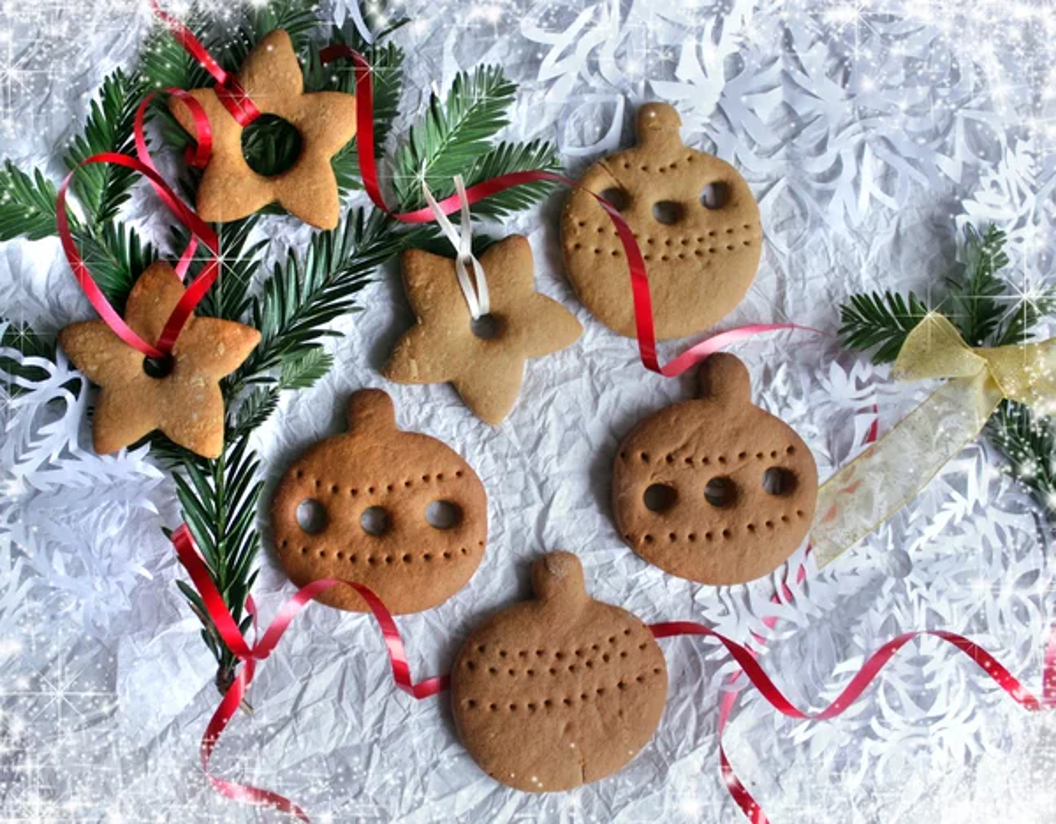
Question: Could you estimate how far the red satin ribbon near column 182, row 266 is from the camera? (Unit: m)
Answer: 0.514 m

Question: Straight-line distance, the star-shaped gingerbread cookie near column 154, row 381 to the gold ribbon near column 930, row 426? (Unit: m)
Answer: 0.259 m

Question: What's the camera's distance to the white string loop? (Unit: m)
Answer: 0.515 m

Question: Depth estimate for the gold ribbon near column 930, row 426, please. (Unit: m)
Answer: 0.532 m

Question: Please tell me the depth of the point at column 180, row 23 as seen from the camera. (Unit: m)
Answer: 0.514 m

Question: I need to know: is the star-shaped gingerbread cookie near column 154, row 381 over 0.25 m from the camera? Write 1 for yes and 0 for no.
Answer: 1

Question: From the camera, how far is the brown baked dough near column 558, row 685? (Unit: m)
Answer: 0.517 m

